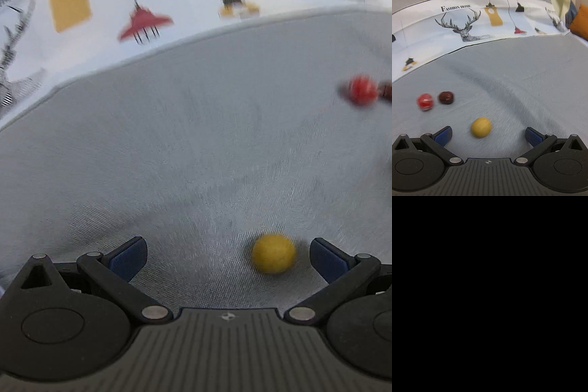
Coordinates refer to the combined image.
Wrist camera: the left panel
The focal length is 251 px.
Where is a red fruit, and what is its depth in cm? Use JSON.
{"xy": [362, 91], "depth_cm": 20.2}
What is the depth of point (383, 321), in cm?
4.6
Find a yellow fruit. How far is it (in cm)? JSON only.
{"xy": [273, 253], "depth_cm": 13.6}
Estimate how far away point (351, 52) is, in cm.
24.8
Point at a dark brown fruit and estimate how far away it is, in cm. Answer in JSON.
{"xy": [391, 92], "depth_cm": 20.5}
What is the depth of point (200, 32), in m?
0.273
